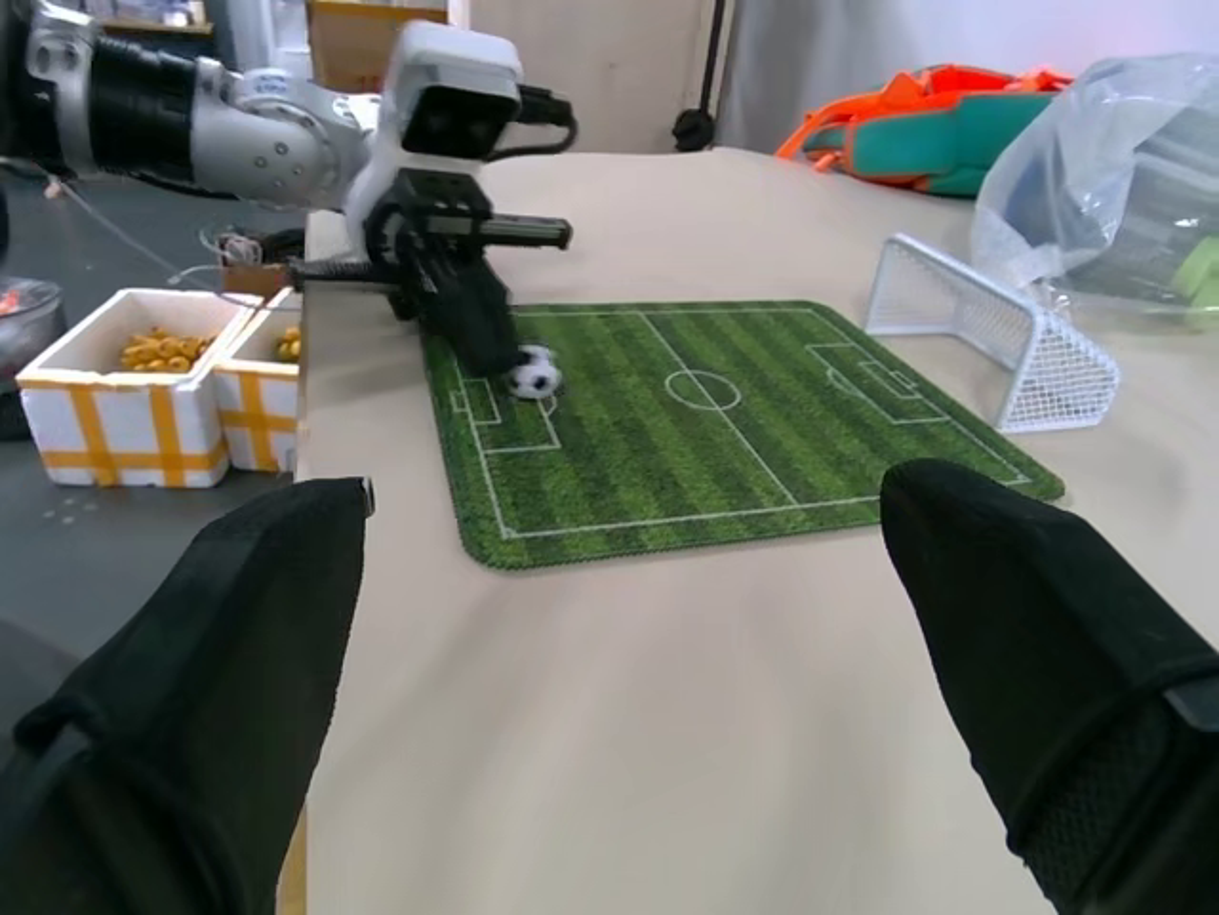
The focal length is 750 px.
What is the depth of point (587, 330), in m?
0.381
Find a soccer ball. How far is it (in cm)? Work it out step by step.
Location: (536, 380)
Endpoints: (535, 345), (535, 399)
Apparent size = 399 − 345 = 54 px
Physical size ≈ 2.4 cm
Depth = focal length × physical size / apparent size = 750 × 2.4 / 54 = 33.3 cm
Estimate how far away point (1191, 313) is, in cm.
47.1
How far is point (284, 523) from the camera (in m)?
0.080
